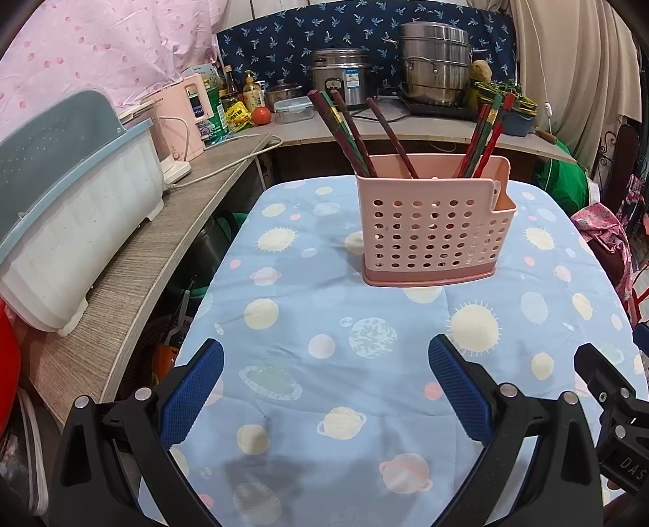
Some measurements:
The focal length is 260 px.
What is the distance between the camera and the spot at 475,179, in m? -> That's 0.198 metres.
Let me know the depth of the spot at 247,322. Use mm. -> Roughly 301 millimetres from the viewpoint.
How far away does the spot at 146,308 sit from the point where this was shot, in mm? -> It's about 260 millimetres away.
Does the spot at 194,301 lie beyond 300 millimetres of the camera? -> yes
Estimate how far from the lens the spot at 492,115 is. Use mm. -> Approximately 197 millimetres.
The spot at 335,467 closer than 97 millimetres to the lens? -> no
